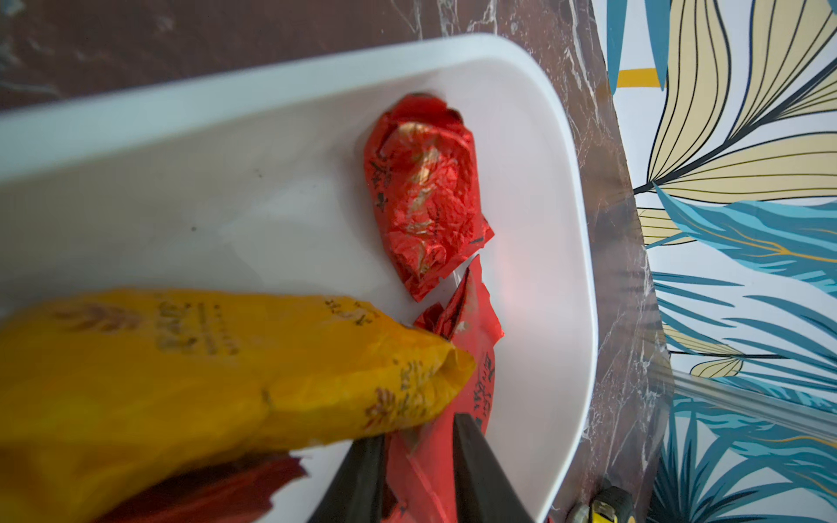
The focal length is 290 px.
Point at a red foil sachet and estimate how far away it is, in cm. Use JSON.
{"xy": [420, 155], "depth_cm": 9.9}
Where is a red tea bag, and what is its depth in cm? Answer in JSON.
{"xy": [408, 483], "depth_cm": 8.9}
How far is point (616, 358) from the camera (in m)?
0.37
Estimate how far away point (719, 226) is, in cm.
38.2
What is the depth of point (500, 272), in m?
0.16
